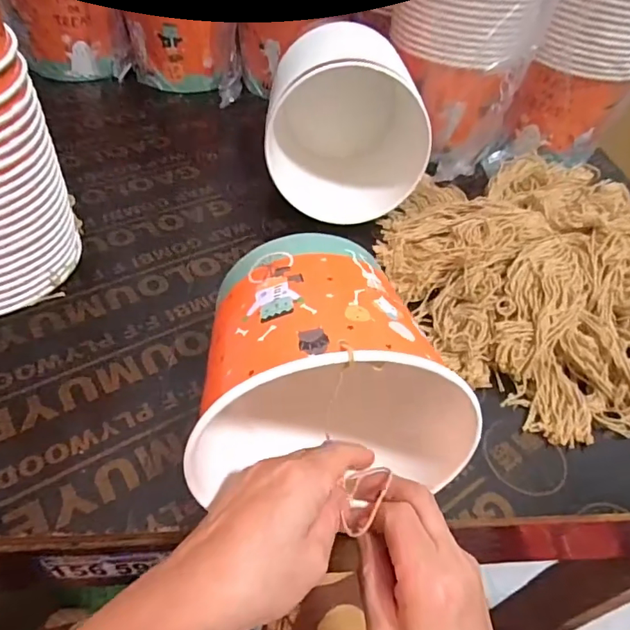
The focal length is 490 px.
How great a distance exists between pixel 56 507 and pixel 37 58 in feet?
2.229

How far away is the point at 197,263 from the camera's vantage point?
19.40 inches

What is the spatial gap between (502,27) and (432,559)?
1.654ft

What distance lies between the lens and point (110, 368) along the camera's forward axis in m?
0.399

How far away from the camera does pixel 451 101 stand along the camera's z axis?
55.6 cm

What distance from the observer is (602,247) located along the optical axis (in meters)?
0.456

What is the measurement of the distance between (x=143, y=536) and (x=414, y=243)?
1.182 ft

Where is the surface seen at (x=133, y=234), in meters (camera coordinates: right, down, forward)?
(-0.192, -0.085, 0.517)

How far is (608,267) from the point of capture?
44.9 centimetres

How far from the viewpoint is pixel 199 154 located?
0.628m

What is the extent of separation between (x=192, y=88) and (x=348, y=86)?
0.293 m

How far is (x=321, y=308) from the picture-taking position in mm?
257

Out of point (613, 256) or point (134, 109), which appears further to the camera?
point (134, 109)

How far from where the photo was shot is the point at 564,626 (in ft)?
2.451

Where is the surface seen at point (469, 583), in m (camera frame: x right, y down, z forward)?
(0.083, 0.145, 0.264)

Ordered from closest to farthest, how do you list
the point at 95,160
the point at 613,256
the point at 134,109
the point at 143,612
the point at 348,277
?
1. the point at 143,612
2. the point at 348,277
3. the point at 613,256
4. the point at 95,160
5. the point at 134,109

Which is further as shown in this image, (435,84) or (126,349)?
(435,84)

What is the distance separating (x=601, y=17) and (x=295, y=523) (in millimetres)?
581

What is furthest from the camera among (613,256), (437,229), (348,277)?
(437,229)

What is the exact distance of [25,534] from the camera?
0.309 metres

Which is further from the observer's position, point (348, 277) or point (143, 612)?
point (348, 277)

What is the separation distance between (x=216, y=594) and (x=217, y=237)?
0.370 m

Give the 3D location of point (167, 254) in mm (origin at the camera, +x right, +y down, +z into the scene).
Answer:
(-151, -62, 499)
